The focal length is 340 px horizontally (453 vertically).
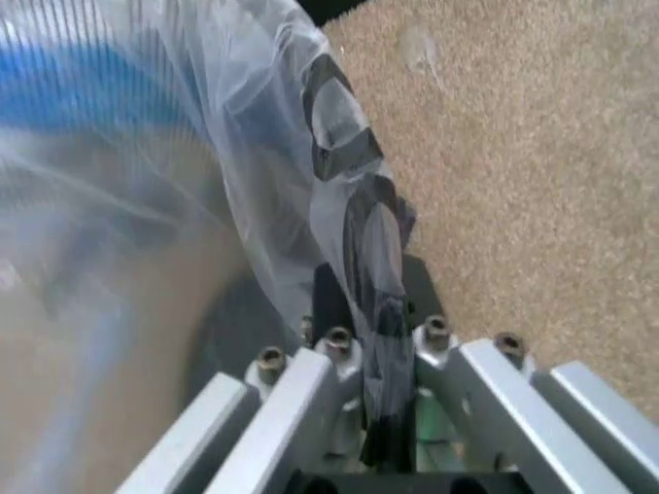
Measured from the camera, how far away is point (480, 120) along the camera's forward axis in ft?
1.127

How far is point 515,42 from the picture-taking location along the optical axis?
1.163ft

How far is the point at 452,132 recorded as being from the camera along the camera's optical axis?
0.347m

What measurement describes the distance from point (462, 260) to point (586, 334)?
110mm

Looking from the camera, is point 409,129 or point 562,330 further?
point 409,129

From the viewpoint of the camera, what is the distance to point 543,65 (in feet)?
1.122

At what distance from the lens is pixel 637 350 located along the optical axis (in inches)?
10.79

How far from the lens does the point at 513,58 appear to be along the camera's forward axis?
1.152ft

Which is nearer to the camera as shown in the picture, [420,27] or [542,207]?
[542,207]

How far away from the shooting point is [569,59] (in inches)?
13.26

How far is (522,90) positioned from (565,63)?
1.82 inches

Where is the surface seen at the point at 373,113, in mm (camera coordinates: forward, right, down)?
(372, 53, -111)

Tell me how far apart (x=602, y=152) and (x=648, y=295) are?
0.338 feet

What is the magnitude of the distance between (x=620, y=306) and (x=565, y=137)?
126mm

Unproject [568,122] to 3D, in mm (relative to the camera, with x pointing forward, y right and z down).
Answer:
(324, 238, -90)

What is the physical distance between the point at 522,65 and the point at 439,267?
185 millimetres

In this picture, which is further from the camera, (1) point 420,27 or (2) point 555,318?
(1) point 420,27

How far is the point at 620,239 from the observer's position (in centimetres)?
29.4

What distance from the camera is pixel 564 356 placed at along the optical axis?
284 mm

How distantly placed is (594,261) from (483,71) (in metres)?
0.177

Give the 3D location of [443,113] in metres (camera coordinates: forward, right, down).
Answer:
(0.354, 0.124, -0.105)
